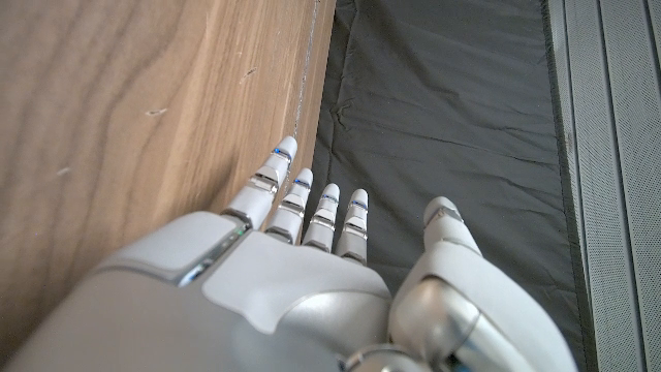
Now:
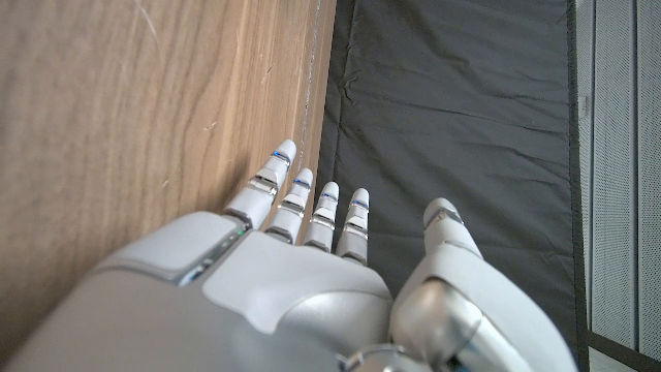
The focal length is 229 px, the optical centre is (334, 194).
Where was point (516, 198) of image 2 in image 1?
[513, 229]
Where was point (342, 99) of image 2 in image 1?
[334, 124]
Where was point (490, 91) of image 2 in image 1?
[479, 122]
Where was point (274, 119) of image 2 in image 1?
[254, 127]
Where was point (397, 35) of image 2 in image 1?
[389, 67]
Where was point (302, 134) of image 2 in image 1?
hidden
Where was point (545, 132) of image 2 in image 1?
[536, 163]
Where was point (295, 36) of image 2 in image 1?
[285, 49]
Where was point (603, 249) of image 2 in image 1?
[601, 284]
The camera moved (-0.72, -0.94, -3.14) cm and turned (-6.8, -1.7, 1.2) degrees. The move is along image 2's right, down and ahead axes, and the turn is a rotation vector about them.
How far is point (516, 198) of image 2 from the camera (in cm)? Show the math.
Match in image 1: (513, 229)
Lens distortion: small
Corrected for the turn = (513, 229) rotated by (6.8, 1.7, -1.2) degrees = (523, 198)
Parallax in x = 523 - 516 = 7 px, too small to triangulate
Depth by eye ≈ 69.4 cm
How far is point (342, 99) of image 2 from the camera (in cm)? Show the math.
Match in image 1: (334, 124)
Lens distortion: small, but non-square pixels can throw off triangulation
Depth by eye ≈ 70.6 cm
